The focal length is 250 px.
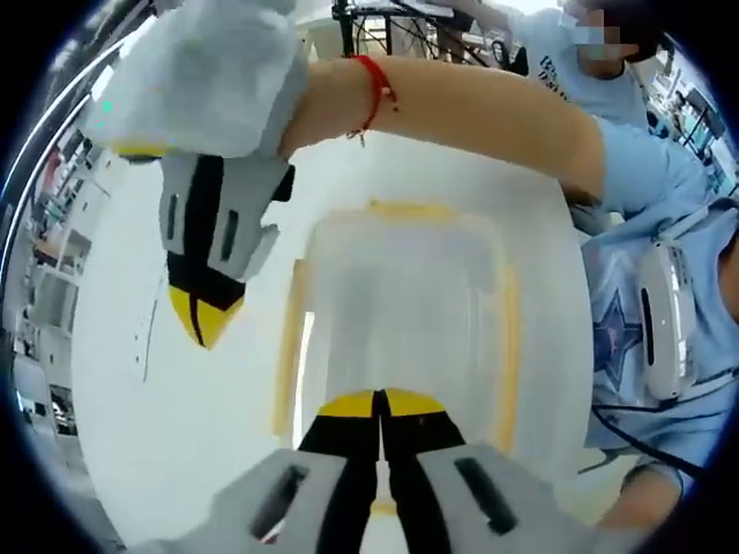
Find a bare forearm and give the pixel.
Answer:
[462,110]

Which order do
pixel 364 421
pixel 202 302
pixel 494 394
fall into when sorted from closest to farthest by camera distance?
pixel 364 421, pixel 202 302, pixel 494 394

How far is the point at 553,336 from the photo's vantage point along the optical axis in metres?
0.189

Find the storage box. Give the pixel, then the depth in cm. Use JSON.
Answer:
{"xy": [398, 335], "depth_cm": 20.8}

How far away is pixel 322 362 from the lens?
0.672 feet

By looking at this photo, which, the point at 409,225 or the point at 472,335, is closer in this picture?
the point at 472,335

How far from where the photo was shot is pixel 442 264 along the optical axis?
0.742ft

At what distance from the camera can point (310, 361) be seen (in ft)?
0.675

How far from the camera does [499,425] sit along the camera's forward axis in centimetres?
16.8

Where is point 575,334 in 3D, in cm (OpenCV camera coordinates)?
(20.8, 6.1, 18.5)

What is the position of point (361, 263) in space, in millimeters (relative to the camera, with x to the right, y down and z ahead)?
(-13, -11, 235)

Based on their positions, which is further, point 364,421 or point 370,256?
point 370,256

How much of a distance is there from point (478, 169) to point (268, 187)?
0.870 ft

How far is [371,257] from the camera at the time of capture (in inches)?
9.27

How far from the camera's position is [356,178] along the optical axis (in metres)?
0.274

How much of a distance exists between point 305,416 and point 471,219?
0.255m

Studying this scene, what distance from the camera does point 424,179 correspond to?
0.265m

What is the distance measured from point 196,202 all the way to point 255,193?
0.038 metres

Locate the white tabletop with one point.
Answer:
(150, 427)

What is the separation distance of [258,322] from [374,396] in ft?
0.565
